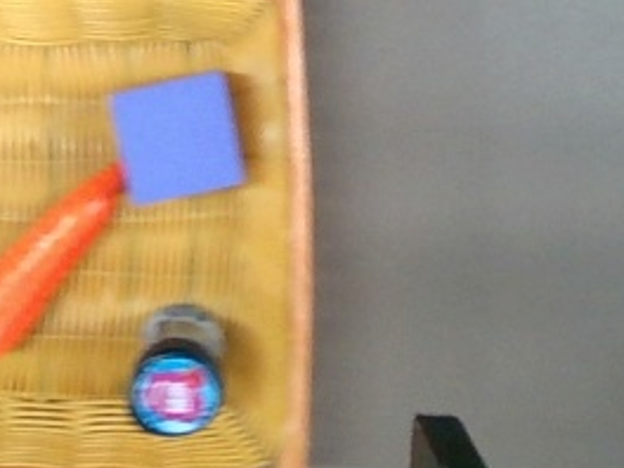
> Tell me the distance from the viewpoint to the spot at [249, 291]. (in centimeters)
54.1
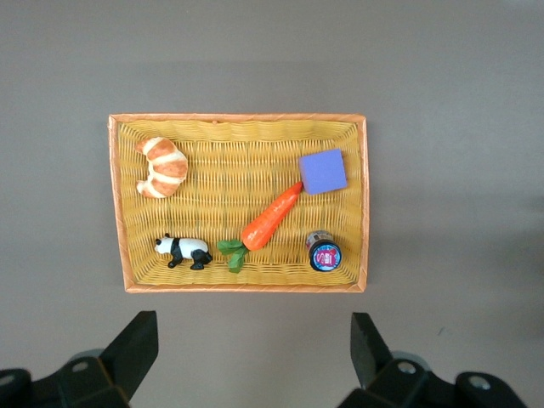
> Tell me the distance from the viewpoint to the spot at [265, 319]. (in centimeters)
61.1
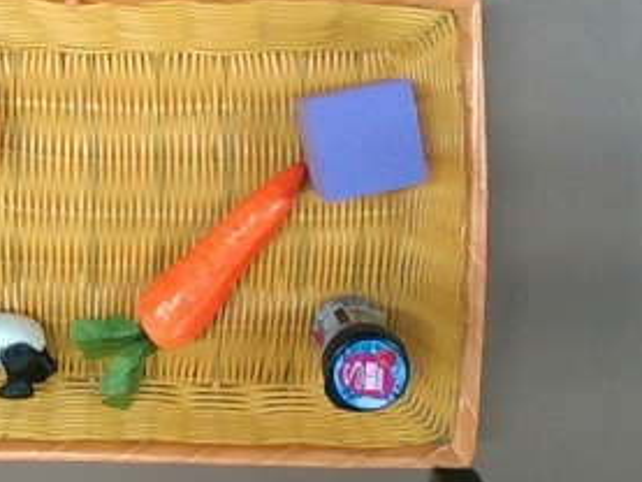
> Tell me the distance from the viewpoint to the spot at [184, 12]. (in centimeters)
50.9
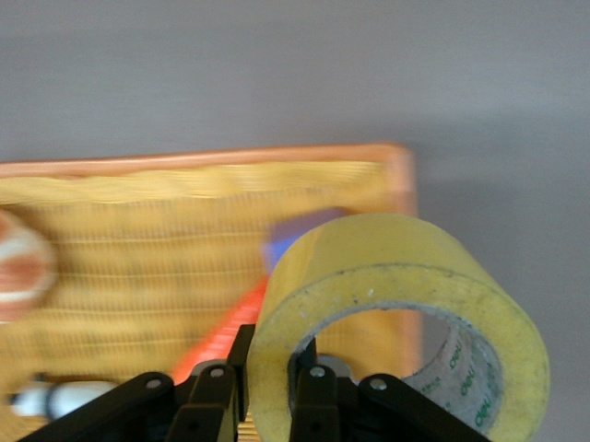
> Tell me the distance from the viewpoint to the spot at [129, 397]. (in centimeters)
10.3
